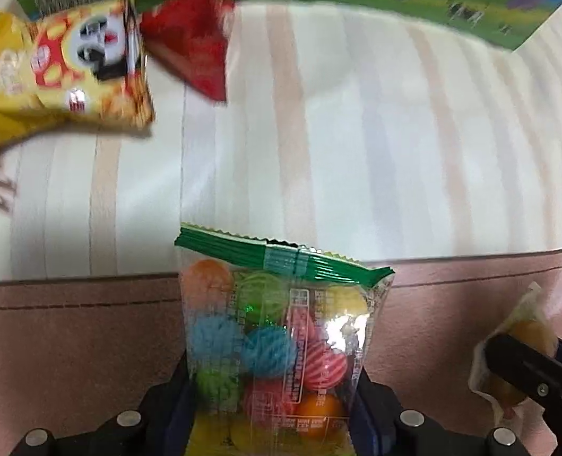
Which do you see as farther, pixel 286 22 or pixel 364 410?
pixel 286 22

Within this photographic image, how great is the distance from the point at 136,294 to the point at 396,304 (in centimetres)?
10.5

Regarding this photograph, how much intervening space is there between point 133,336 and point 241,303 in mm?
61

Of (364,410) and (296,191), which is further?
(296,191)

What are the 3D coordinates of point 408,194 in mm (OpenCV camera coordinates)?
(54, -15, 132)

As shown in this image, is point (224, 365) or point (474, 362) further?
point (474, 362)

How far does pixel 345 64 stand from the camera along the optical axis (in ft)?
0.46

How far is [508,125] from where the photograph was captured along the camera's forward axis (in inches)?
5.78

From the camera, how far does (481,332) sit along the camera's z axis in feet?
0.41

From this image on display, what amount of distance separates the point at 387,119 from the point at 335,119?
0.03m

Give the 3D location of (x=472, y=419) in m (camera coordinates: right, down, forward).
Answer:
(0.095, 0.088, 0.117)

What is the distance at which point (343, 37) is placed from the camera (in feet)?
0.46

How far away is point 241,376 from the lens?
83 millimetres

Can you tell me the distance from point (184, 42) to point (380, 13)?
104 millimetres

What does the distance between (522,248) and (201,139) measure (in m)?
0.16

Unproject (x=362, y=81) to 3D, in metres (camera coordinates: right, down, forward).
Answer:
(0.038, -0.070, 0.140)

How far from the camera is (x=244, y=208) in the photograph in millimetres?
124

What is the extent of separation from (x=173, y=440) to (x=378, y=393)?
0.06 metres

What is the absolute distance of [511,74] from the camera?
0.15 metres

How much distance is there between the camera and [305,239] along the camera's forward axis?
0.12 metres

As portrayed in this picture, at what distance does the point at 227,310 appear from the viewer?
3.40 inches
